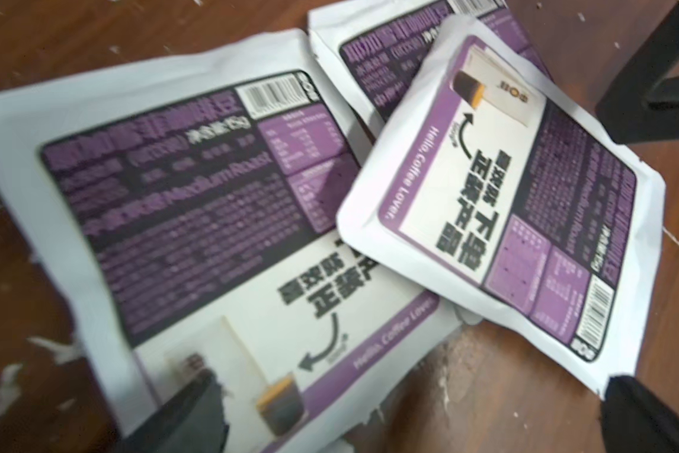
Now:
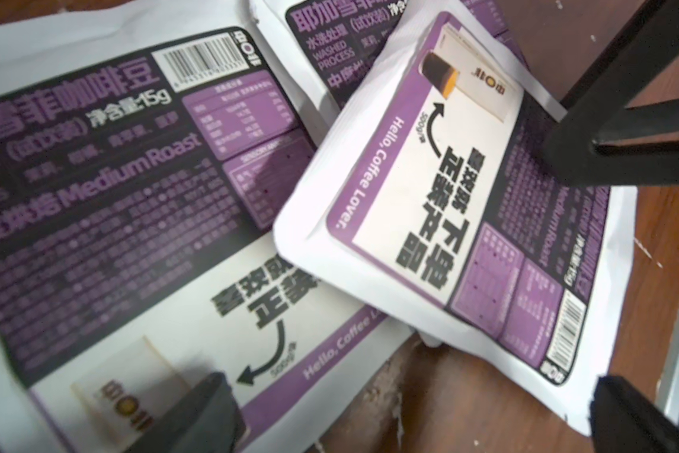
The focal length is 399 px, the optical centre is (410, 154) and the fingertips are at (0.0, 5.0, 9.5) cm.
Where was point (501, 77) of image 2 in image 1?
[524, 87]
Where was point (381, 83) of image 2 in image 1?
[419, 98]
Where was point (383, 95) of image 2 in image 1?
[421, 108]
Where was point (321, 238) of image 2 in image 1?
[374, 226]
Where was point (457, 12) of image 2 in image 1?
[482, 34]
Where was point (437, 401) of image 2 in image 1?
[479, 374]
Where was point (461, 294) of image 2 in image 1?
[494, 275]
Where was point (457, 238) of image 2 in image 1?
[488, 227]
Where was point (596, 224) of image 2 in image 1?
[622, 216]
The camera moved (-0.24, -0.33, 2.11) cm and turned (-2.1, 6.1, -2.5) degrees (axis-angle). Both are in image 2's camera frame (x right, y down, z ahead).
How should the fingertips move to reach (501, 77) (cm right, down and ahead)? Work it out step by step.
Match in image 1: (524, 87)
Lens distortion: small
Corrected for the turn = (524, 87) rotated by (2.1, -6.1, 2.5) degrees = (483, 78)
Disparity in x = 483 − 501 = -18 px
Pixels from centre = 483 − 410 = 73 px
Depth = (focal length × move right − pixels from centre × move ahead) / disparity = (399 × (-0.24) − 73 × 2.11) / (-18) = (-95.76 − 154.03) / (-18) = -249.79 / (-18) = 13.9 cm
Right of the camera ≈ 3.2 cm
Down from the camera ≈ -2.5 cm
Offset = (right, down, depth) − fingertips = (3.2, -2.5, 13.9) − (0.0, 5.0, 9.5) = (3.2, -7.5, 4.4) cm
Between the fingers? no
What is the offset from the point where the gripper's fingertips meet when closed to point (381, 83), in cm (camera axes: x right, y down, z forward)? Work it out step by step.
Match in image 1: (419, 98)
Lens distortion: small
Corrected for the turn = (419, 98) rotated by (2.1, -6.1, 2.5) degrees = (379, 82)
Disparity in x = 379 − 381 = -2 px, too small to triangulate
Depth ≈ 11.9 cm
Right of the camera = (x − centre x) × depth / focal length = (381 − 410) × 11.9 / 399 = -0.9 cm
Down from the camera = (y − centre y) × depth / focal length = (83 − 154) × 11.9 / 399 = -2.1 cm
Offset = (right, down, depth) − fingertips = (-0.9, -2.1, 11.9) − (0.0, 5.0, 9.5) = (-0.9, -7.1, 2.4) cm
Between the fingers? no
